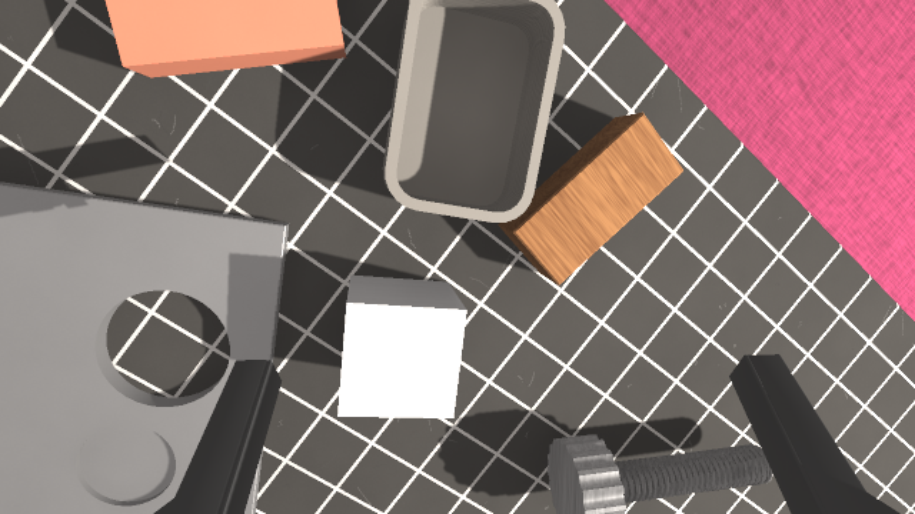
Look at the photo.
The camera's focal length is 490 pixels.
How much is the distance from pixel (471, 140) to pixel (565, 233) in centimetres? ~5.9 centimetres
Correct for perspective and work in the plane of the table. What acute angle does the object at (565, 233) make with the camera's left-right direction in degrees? ~42°
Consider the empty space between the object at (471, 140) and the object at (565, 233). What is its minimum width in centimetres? ~0.6 centimetres
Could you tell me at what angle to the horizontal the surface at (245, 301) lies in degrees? ~0°
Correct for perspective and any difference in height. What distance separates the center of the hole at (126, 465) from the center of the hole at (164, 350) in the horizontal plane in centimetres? ~5.7 centimetres
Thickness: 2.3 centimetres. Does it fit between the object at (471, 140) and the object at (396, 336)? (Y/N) Y
